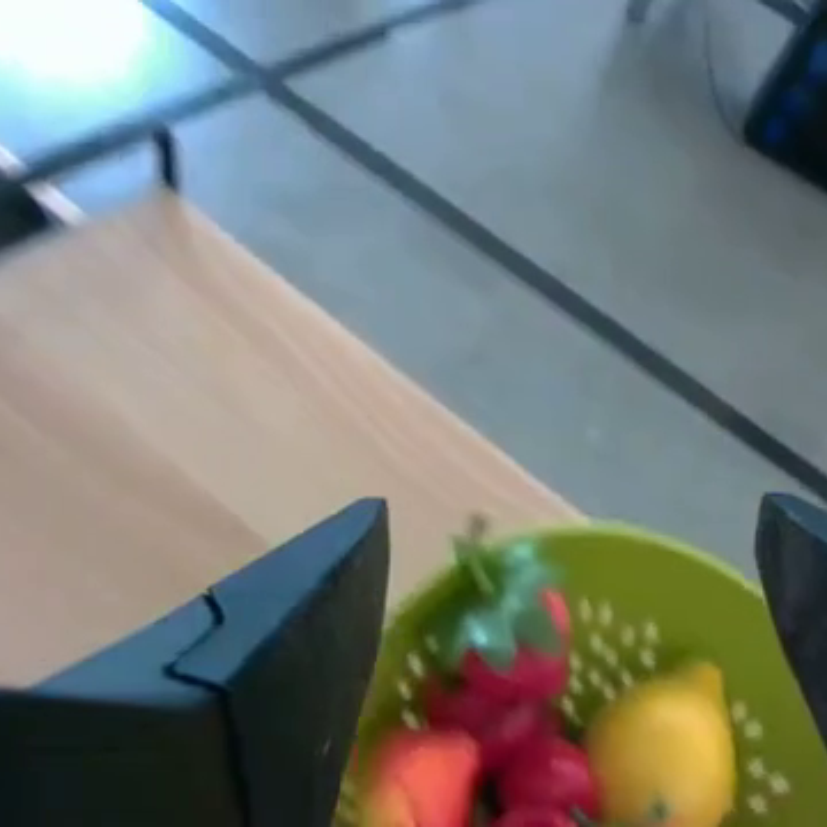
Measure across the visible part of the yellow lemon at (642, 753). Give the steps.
Physical size ≈ 4.1 cm
Edge pixels: (589, 762), (734, 738)
Size in pixels = √((734 − 589)² + (762 − 738)²) = 147 px
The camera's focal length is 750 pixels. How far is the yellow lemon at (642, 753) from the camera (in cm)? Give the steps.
Depth = focal length × physical size / size in pixels = 750 × 4.1 / 147 = 20.9 cm
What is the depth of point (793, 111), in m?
2.355
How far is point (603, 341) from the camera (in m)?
1.809
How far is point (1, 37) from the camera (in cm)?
179.7
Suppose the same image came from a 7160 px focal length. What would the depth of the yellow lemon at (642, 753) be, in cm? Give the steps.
Depth = focal length × physical size / size in pixels = 7160 × 4.1 / 147 = 199.7 cm
